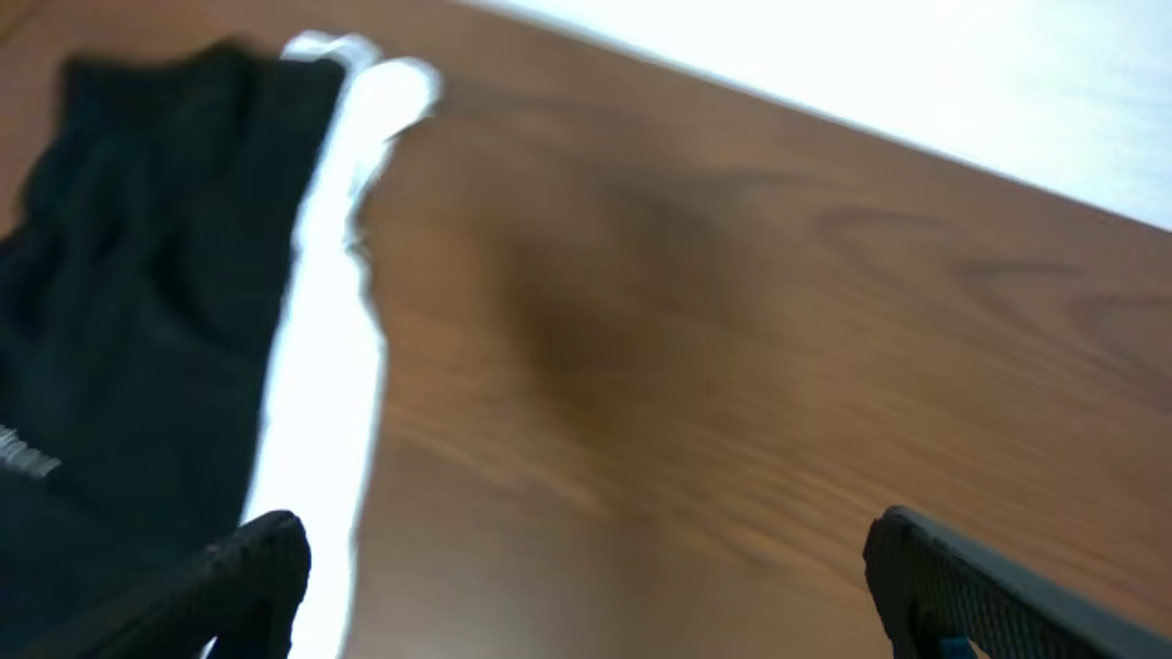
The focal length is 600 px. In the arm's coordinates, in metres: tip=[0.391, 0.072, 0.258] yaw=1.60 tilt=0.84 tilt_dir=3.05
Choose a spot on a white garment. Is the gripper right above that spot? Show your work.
White garment: pixel (326, 359)
Going straight down, the gripper lands at: (526, 559)
Offset right in the picture ≈ -0.127 m
Offset up in the picture ≈ 0.113 m
Picture right, in the arm's axes = (cos(yaw), sin(yaw)) = (cos(1.60), sin(1.60)) = (-0.029, 1.000)
Picture up, in the arm's axes = (-sin(yaw), cos(yaw)) = (-1.000, -0.029)
Move = offset right × picture right + offset up × picture up = -0.127 × (-0.029, 1.000) + 0.113 × (-1.000, -0.029) = (-0.109, -0.130) m
Goal = tip + move = (0.391, 0.072) + (-0.109, -0.130) = (0.282, -0.058) m
Length of the move = √((-0.109)² + (-0.130)²) = 0.170 m
Lined up (within 0.02 m)? 0.170 ≥ 0.02, so no
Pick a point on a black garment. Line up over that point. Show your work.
Black garment: pixel (143, 255)
Going straight down, the gripper lands at: (526, 559)
Offset right in the picture ≈ -0.240 m
Offset up in the picture ≈ 0.169 m
Picture right, in the arm's axes = (cos(yaw), sin(yaw)) = (cos(1.60), sin(1.60)) = (-0.029, 1.000)
Picture up, in the arm's axes = (-sin(yaw), cos(yaw)) = (-1.000, -0.029)
Move = offset right × picture right + offset up × picture up = -0.240 × (-0.029, 1.000) + 0.169 × (-1.000, -0.029) = (-0.162, -0.245) m
Goal = tip + move = (0.391, 0.072) + (-0.162, -0.245) = (0.229, -0.173) m
Length of the move = √((-0.162)² + (-0.245)²) = 0.294 m
Lined up before moving (within 0.02 m)? 0.294 ≥ 0.02, so no
